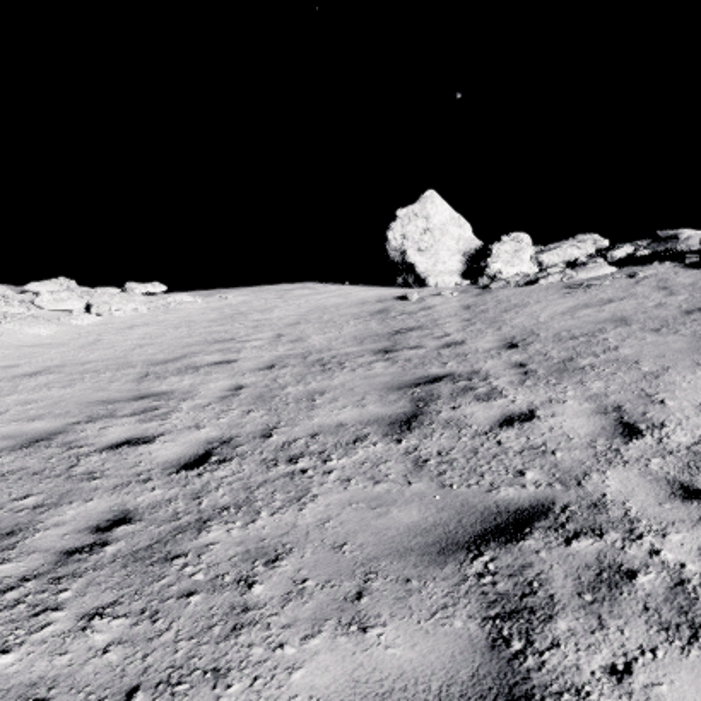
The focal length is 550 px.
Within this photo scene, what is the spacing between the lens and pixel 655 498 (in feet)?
12.3

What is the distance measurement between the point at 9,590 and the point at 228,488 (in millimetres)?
1802

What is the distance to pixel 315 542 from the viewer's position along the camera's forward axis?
344 centimetres

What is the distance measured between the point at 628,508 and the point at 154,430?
4.90m

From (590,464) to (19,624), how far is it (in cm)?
410

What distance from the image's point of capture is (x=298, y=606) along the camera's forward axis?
2744mm

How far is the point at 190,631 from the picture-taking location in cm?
259

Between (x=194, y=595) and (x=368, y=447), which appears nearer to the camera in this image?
(x=194, y=595)

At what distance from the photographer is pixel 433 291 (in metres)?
16.3

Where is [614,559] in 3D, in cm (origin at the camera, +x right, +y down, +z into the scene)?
(147, 118, 300)

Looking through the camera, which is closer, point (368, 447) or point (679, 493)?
point (679, 493)

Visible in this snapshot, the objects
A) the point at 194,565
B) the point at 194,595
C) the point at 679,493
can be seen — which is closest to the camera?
the point at 194,595

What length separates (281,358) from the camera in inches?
400

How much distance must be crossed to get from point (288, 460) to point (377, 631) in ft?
8.97

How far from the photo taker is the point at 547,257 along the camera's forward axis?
16.9 metres

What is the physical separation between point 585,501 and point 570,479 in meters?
0.41

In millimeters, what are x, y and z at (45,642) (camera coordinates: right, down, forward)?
(-1522, 1458, 2574)

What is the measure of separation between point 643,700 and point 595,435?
132 inches

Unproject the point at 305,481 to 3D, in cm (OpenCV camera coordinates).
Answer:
(-39, 113, 457)

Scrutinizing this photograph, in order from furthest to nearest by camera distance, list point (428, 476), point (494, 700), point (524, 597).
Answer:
point (428, 476)
point (524, 597)
point (494, 700)

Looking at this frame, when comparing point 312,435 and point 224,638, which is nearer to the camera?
point 224,638

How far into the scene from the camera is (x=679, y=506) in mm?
3591

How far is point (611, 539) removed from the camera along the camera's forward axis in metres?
3.22
